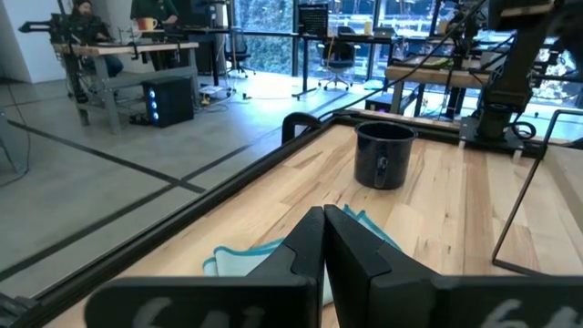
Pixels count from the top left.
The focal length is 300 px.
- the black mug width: 87 mm
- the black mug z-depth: 467 mm
